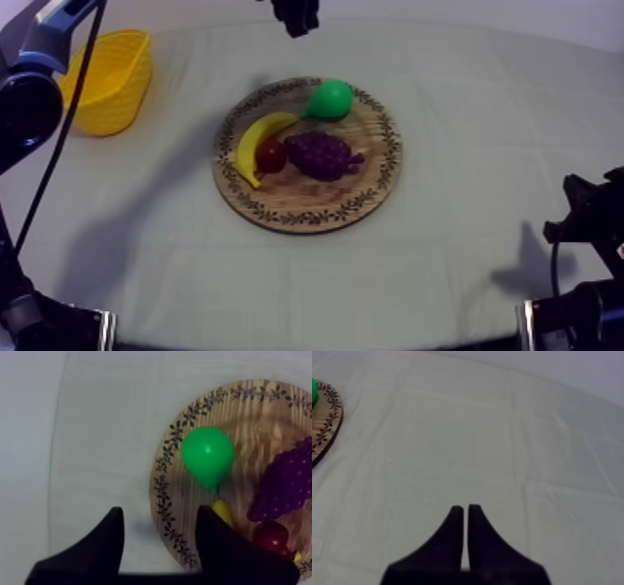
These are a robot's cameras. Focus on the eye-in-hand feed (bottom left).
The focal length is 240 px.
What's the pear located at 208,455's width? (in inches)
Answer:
3.0
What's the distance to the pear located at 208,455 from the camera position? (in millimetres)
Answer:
305
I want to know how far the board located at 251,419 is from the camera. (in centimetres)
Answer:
33.3
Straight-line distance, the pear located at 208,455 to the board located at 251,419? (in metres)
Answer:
0.099
